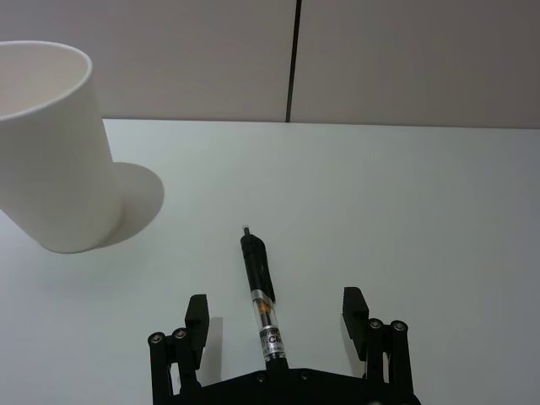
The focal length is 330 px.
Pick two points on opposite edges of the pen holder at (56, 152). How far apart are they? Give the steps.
Real size ~ 13.3 cm
Edges: (60, 44), (60, 251)
Size in the image = 251 - 44 = 207 px
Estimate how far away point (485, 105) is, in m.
0.332
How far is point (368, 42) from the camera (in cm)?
28.5
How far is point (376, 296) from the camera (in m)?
0.217
